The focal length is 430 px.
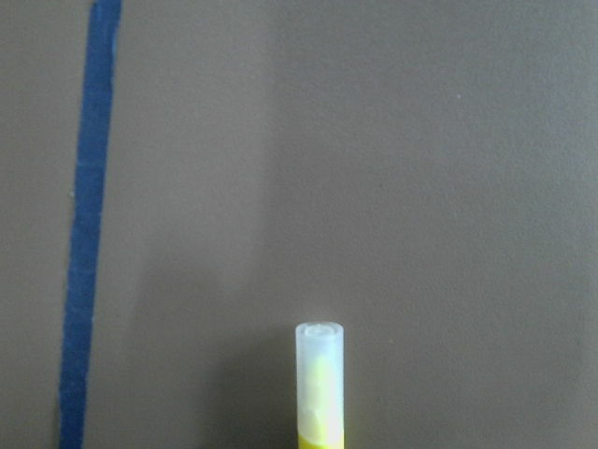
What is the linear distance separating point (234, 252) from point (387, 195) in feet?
0.182

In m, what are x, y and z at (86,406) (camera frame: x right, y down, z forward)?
(-0.076, 0.065, 0.154)

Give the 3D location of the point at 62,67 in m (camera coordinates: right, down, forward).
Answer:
(-0.078, -0.051, 0.141)

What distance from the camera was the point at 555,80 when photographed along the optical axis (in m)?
0.142

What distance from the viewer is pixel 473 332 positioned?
151mm

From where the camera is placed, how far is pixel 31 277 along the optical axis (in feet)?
0.488

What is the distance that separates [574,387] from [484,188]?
0.260ft

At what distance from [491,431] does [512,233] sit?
0.072 m

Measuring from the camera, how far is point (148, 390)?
0.153 metres

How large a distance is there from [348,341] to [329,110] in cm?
8.0

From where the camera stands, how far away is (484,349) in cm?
15.2

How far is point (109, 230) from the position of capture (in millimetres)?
147

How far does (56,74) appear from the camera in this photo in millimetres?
141

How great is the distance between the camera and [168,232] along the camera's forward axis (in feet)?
0.483

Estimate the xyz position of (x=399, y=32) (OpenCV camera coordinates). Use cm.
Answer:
(3.2, -6.2, 14.0)

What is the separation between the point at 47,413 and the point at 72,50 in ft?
0.414

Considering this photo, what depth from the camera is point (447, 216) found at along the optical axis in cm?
14.7

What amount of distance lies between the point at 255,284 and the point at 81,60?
0.307 ft
